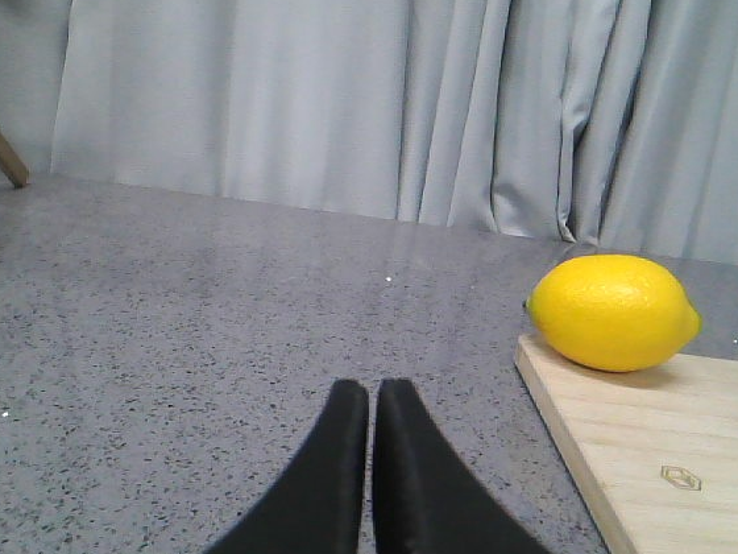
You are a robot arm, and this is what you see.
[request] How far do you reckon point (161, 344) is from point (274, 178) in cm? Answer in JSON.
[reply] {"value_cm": 37.3}
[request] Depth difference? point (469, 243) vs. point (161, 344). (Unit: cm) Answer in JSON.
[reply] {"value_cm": 29.8}
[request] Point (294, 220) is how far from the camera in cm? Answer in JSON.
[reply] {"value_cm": 66.1}
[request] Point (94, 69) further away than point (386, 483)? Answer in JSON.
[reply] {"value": true}
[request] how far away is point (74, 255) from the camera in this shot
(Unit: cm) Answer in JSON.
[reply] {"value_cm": 48.9}
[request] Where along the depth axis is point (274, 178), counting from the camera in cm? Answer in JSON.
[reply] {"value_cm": 71.9}
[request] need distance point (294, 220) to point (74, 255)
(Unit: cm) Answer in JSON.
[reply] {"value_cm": 22.8}
